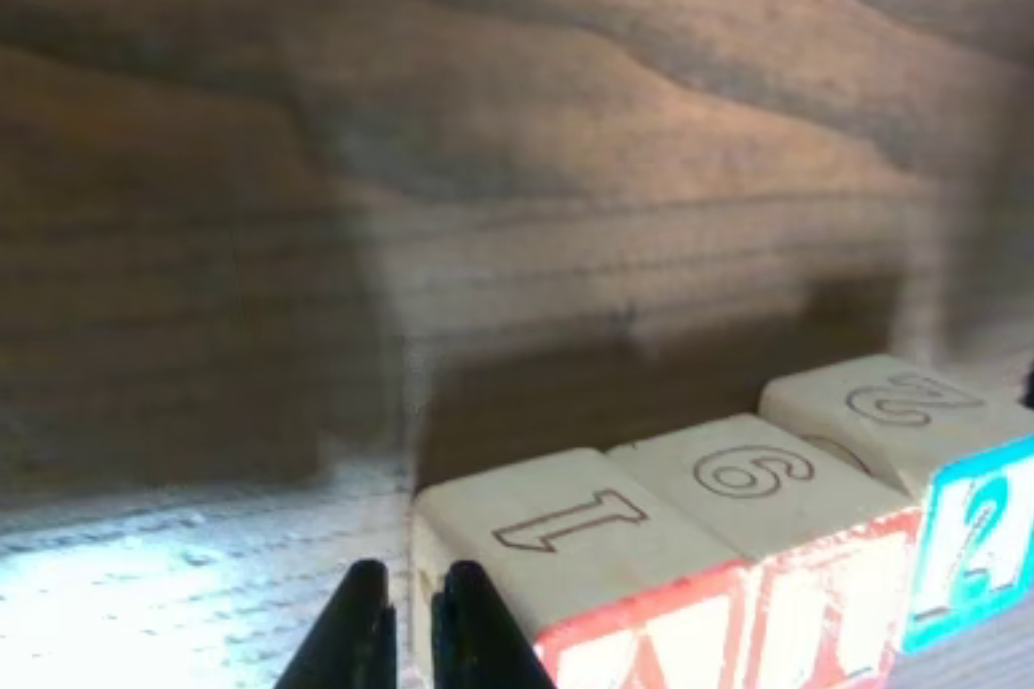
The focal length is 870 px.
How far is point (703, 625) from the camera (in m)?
0.098
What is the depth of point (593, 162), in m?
0.110
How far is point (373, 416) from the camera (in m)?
0.107
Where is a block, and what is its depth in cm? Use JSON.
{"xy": [946, 441], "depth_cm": 11.7}
